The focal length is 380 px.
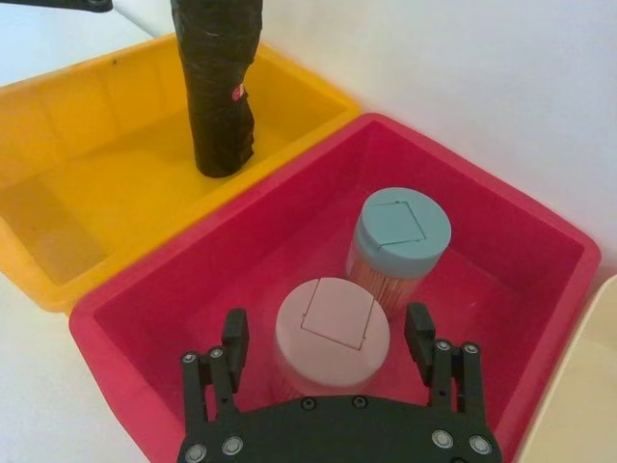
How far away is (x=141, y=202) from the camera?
11.52 inches

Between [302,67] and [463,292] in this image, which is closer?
[463,292]

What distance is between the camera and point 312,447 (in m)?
0.098

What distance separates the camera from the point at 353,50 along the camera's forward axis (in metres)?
0.292

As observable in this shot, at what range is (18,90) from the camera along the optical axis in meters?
0.254

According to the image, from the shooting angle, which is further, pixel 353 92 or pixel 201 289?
pixel 353 92

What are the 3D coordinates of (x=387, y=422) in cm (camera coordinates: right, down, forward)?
(2.1, 5.3, 10.3)

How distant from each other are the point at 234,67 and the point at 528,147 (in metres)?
0.198

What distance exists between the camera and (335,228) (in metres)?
0.293

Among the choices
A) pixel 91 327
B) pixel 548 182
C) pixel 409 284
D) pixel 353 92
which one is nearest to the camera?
pixel 91 327

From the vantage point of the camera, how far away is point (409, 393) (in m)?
0.226

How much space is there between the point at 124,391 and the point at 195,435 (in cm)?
6.2

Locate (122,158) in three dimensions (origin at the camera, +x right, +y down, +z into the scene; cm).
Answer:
(-15.6, -6.1, 31.4)

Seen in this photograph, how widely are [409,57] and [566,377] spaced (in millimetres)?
237

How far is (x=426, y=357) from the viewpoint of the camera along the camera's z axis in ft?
0.479

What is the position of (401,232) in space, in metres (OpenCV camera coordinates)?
(0.047, 0.001, 0.197)

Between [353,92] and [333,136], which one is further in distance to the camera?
[353,92]

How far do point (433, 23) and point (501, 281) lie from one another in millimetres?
185

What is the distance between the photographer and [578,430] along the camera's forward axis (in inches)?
8.78

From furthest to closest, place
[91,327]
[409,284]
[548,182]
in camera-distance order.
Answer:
[548,182] > [409,284] > [91,327]

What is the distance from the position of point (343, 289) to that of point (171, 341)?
0.400 feet

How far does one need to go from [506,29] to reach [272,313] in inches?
8.82

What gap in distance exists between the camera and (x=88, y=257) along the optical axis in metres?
0.262
